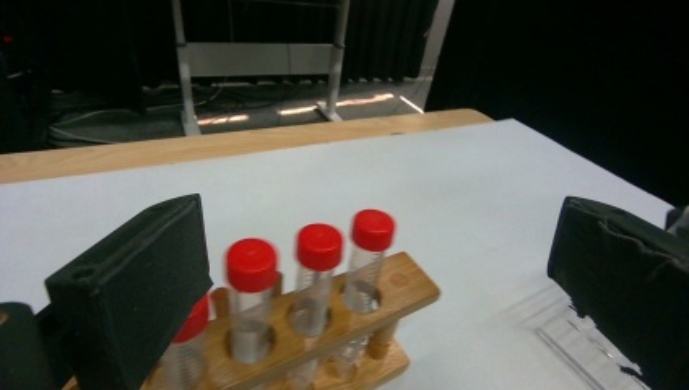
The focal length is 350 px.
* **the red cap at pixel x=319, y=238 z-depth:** 5.9 inches
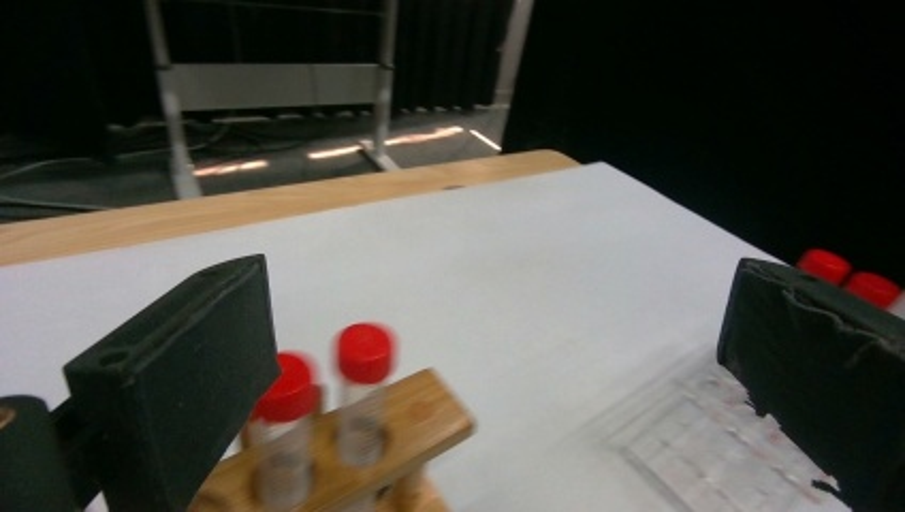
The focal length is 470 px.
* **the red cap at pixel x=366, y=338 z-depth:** 6.2 inches
